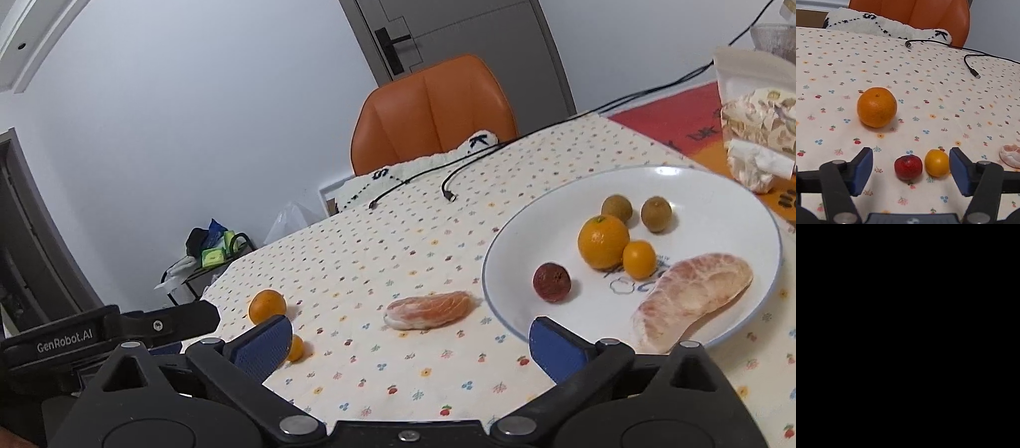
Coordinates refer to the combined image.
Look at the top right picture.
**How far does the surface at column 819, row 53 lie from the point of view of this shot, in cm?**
34.3 cm.

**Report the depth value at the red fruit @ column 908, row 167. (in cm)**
18.9 cm.

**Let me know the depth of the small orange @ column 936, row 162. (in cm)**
20.2 cm.

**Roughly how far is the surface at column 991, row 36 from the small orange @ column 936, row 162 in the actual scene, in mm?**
1494 mm.

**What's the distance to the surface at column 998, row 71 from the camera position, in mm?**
510 mm.

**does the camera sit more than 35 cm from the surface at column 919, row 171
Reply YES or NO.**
NO.

